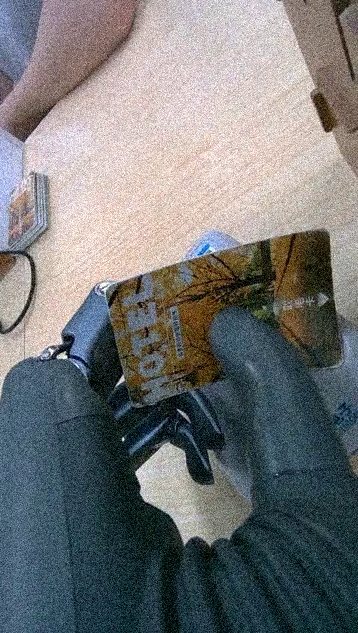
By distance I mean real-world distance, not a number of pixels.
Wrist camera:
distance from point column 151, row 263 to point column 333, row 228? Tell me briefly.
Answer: Looks like 146mm.
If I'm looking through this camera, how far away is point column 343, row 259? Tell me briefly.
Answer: I'd say 181mm.
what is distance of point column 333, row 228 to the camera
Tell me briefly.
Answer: Estimated at 188mm.
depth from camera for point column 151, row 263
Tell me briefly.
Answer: 276mm.
